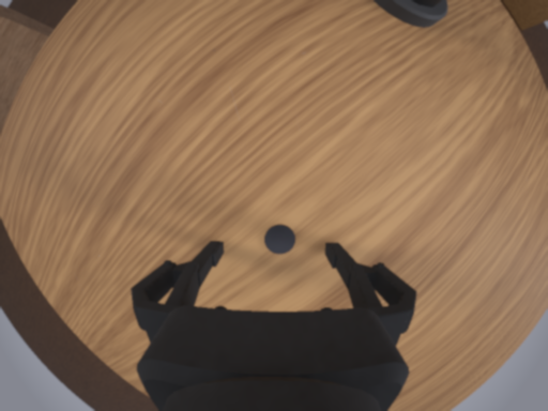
> Where along the depth axis is the coin @ [279, 239], counting from the camera?
roughly 16.0 cm
> Looking at this photo, what's the depth of the spot at pixel [392, 67]?
roughly 13.7 cm
> what is distance of the spot at pixel [96, 85] to the camera
roughly 13.5 cm
